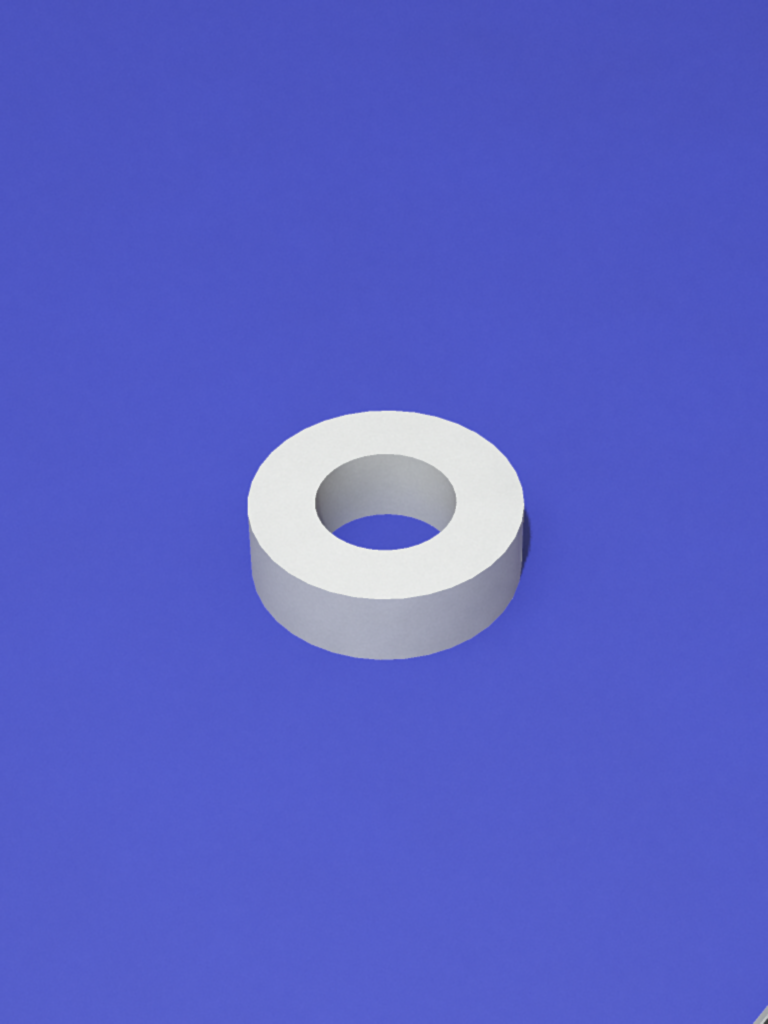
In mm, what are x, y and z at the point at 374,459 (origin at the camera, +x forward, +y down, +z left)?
(568, -12, 2)

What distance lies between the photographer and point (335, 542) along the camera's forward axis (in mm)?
546

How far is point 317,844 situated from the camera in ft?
1.67

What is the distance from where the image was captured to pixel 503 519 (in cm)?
55.1

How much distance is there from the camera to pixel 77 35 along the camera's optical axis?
0.73m

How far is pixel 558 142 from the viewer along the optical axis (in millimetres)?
690

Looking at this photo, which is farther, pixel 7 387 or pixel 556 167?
pixel 556 167

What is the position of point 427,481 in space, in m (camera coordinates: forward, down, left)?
(0.569, -0.007, -0.010)

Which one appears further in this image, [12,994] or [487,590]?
[487,590]

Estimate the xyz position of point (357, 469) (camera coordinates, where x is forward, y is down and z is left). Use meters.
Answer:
(0.569, -0.010, 0.006)

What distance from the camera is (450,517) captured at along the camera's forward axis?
567 millimetres

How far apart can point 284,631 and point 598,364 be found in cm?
12.0

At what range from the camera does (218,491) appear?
0.59 metres

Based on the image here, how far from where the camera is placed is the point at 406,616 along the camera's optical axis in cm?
53.7

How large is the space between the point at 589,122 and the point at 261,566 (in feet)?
0.69

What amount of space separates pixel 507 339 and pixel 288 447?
0.08m

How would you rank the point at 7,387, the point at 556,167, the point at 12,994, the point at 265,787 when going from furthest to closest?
the point at 556,167, the point at 7,387, the point at 265,787, the point at 12,994

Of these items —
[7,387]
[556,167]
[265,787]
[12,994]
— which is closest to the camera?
[12,994]

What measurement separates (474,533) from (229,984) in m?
0.12

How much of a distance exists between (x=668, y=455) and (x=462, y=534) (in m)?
0.07

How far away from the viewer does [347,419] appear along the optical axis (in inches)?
22.69

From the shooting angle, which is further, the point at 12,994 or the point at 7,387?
the point at 7,387

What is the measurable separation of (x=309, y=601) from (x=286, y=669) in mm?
16
